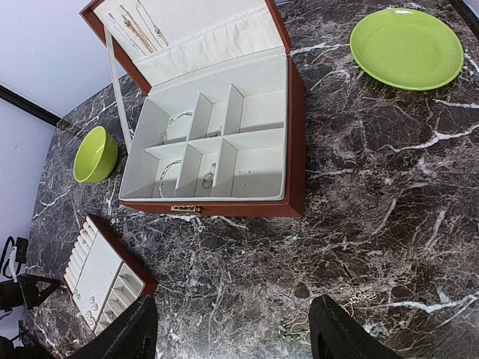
If the two vertical halves of the frame changed places, would the part of the lime-green plate @ (405, 48) be found to the left of the centre line?
A) yes
B) no

A

A vertical line starts at the photo's centre and slides sideways. To reach a side edge without ever crossing the lime-green plate @ (405, 48), which way should it slide, left or right?
A) left
B) right

A

